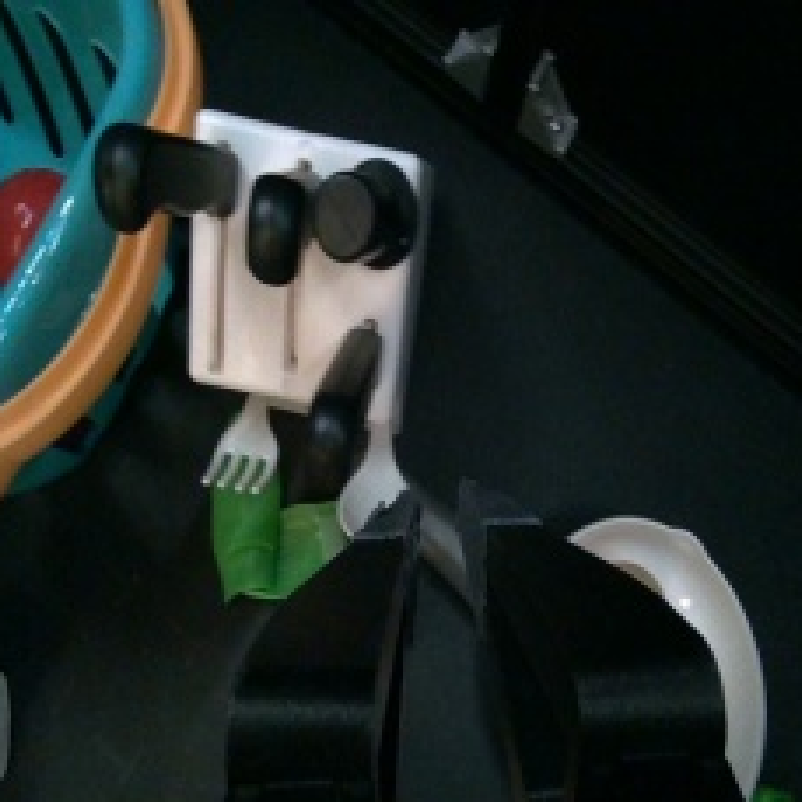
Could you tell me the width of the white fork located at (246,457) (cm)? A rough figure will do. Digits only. 3
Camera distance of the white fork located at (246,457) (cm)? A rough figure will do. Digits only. 27
